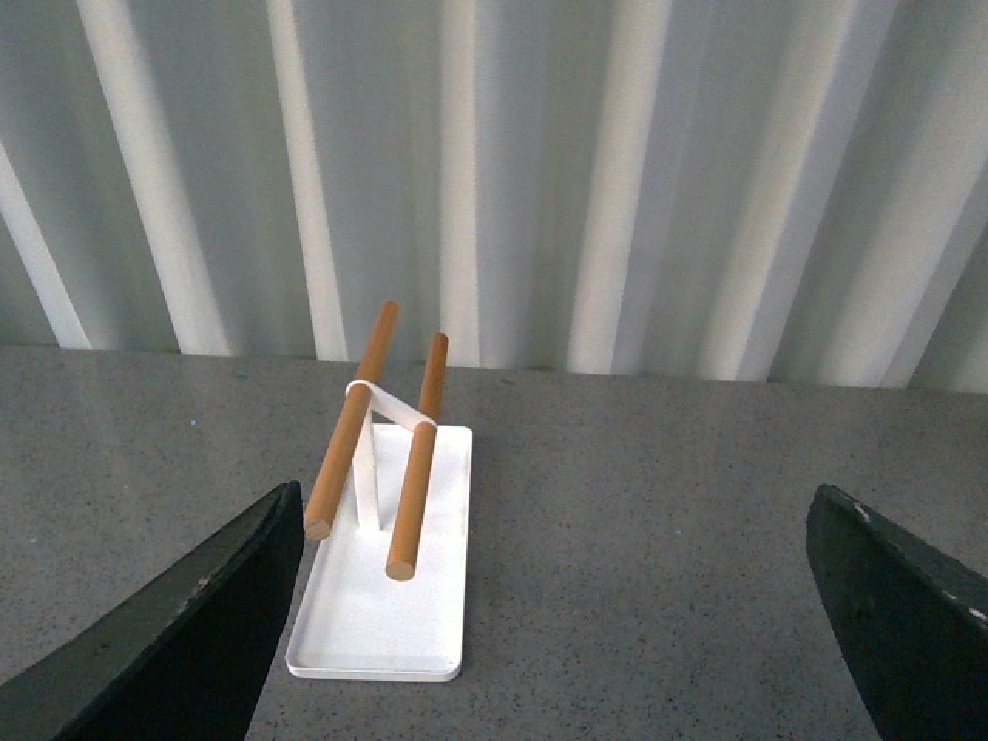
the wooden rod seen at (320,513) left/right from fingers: Left by 90 mm
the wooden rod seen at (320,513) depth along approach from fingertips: 144 mm
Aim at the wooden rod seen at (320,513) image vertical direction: Down
